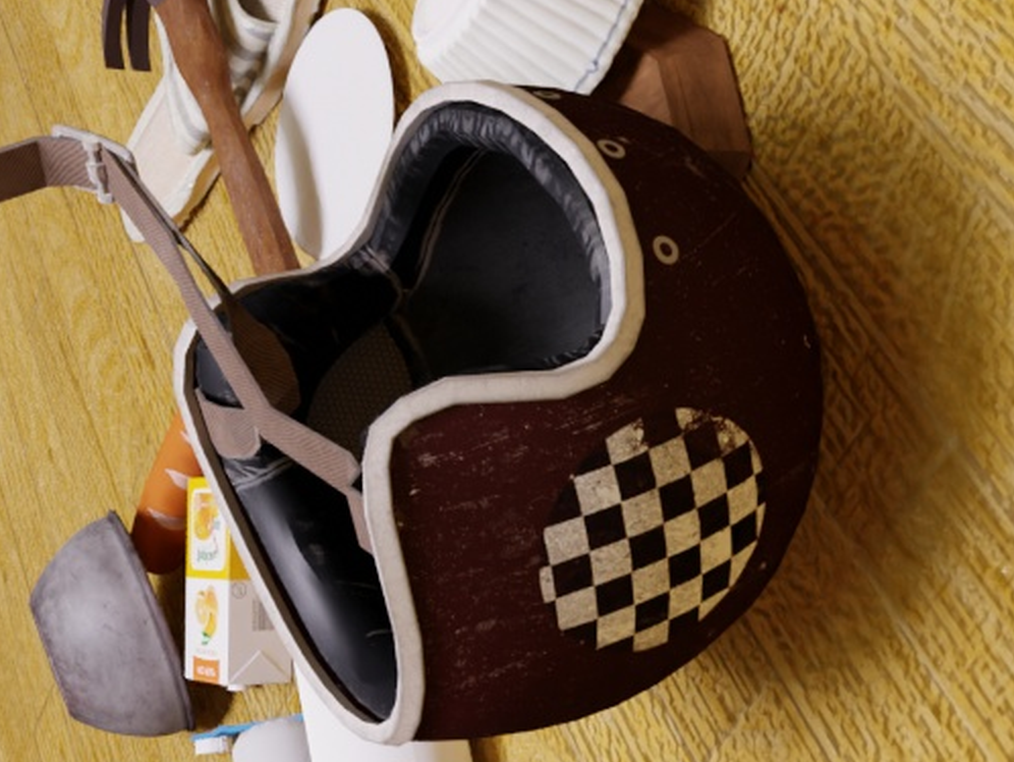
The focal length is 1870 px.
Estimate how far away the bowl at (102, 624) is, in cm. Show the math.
Opposite edges: (81, 528), (161, 736)
Actual size ≈ 13.6 cm
Size in the image = √((161 − 81)² + (736 − 528)²) = 223 px
Depth = focal length × actual size / size in the image = 1870 × 13.6 / 223 = 114.0 cm
